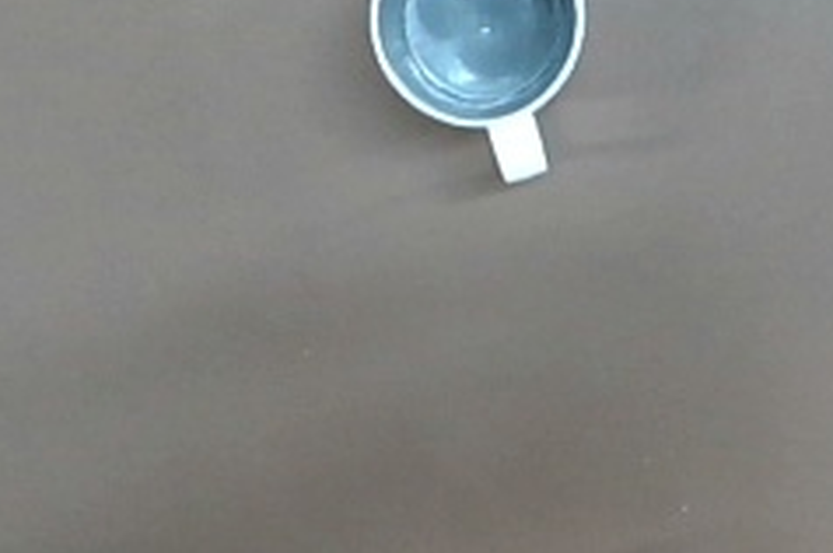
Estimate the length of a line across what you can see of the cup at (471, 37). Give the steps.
True size ≈ 8.2 cm
Edges: (372, 9), (570, 65)
Size in pixels = sqrt((570 - 372)^2 + (65 - 9)^2) = 206 px
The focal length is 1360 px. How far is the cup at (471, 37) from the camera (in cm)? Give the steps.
Distance from the camera = focal length * true size / size in pixels = 1360 * 8.2 / 206 = 54.1 cm
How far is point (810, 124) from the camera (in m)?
0.61
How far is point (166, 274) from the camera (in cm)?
63.3
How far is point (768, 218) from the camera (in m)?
0.62
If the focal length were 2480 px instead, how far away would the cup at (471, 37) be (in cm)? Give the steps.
Distance from the camera = focal length * true size / size in pixels = 2480 * 8.2 / 206 = 98.7 cm
